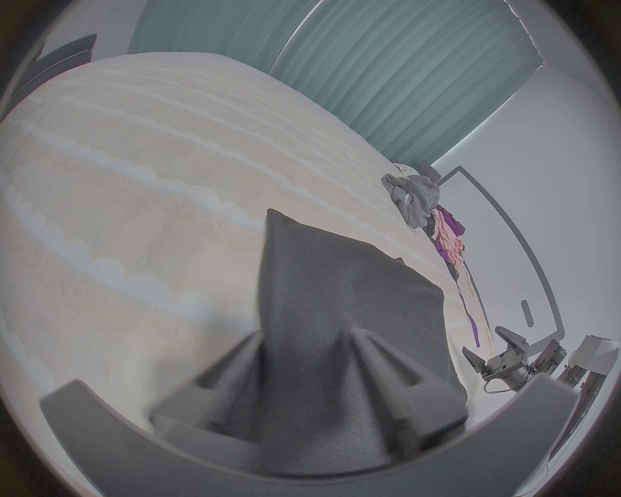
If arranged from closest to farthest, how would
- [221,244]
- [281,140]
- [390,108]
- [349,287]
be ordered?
[221,244]
[349,287]
[281,140]
[390,108]

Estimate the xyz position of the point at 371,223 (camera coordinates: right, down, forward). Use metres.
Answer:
(0.100, -0.043, 0.265)

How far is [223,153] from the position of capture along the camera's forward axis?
0.152 meters

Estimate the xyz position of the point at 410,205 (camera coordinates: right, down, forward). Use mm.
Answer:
(275, -119, 410)

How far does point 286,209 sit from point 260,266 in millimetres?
70

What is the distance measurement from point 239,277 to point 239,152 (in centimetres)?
14.9

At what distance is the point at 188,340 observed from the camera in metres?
0.068

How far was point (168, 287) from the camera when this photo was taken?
7.5 cm

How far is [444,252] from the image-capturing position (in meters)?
0.534

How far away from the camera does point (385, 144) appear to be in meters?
1.343

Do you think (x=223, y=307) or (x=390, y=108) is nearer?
(x=223, y=307)

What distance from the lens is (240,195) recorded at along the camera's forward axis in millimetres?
138

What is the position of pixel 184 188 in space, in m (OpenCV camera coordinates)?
(-0.098, -0.047, 0.109)

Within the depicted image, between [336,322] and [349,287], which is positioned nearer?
[336,322]

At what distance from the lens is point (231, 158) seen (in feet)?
0.509

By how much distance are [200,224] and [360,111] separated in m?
1.599

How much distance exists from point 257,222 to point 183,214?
0.057 metres

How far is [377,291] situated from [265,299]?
0.108 metres

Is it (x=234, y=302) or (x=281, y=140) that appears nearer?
(x=234, y=302)

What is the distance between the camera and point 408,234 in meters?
0.367

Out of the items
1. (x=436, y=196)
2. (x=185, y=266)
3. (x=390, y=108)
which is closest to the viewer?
(x=185, y=266)

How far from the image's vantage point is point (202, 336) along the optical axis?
7.4cm

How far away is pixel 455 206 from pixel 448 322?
122.2 centimetres
